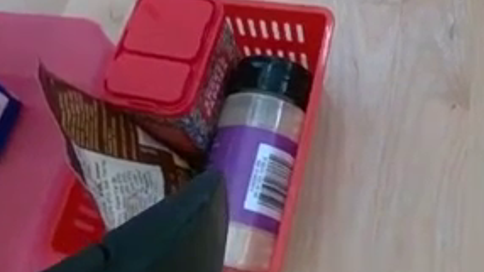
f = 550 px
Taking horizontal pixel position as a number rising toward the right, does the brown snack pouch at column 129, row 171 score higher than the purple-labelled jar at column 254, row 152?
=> no
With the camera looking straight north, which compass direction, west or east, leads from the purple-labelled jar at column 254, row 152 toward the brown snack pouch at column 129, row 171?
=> west
